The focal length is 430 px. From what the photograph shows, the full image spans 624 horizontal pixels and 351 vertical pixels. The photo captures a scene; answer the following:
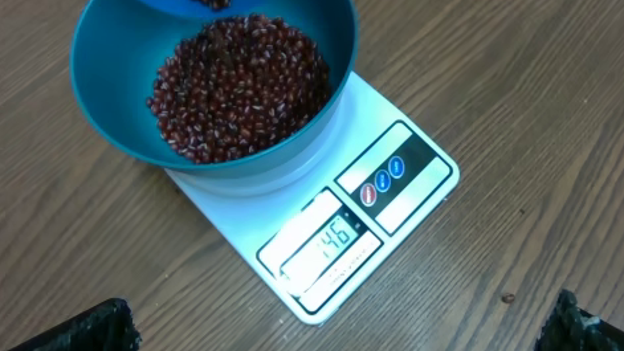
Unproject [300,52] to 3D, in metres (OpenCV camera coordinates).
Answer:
(-0.008, -0.087, 0.304)

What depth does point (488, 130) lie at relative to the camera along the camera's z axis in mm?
323

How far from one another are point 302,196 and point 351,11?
12.4cm

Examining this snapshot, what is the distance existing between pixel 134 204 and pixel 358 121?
0.18 m

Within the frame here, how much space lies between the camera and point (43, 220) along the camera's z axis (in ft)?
1.10

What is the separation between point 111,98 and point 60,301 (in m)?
0.15

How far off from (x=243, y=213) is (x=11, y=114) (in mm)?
227

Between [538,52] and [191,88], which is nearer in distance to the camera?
[191,88]

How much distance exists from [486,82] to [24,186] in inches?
14.61

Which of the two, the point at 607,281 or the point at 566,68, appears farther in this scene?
the point at 566,68

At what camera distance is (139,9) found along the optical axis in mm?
296

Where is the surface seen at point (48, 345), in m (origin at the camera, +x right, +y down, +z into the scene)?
(-0.044, 0.028, 0.075)

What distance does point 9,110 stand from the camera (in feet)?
1.22

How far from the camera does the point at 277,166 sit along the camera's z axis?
271 mm

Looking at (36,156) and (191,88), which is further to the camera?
(36,156)

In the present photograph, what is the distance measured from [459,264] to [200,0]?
0.25 metres

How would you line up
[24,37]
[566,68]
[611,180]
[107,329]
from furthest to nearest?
1. [24,37]
2. [566,68]
3. [611,180]
4. [107,329]

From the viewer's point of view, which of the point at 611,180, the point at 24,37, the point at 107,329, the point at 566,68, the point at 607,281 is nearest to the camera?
the point at 107,329

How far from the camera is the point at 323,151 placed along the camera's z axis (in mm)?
304

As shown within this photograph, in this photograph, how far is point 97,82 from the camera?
10.51 inches

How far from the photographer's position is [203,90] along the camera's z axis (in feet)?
0.98

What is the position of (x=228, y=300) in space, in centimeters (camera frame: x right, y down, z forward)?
(-5.6, 8.5, 29.9)

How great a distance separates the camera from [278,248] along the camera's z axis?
11.38 inches
